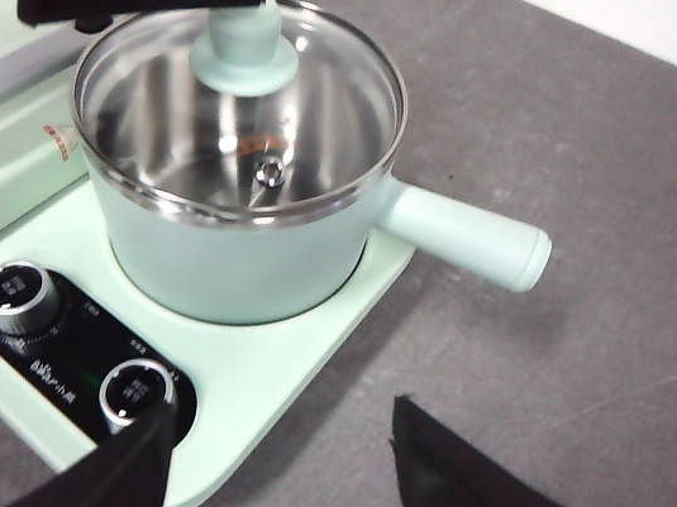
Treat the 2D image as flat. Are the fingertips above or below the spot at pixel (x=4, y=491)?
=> In the 2D image, the fingertips are above the spot at pixel (x=4, y=491).
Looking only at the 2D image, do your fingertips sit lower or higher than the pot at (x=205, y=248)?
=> In the 2D image, the fingertips appear lower than the pot at (x=205, y=248).
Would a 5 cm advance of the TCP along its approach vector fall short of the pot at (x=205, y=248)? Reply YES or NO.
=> YES
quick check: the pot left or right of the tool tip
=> Pretty sure it's left.
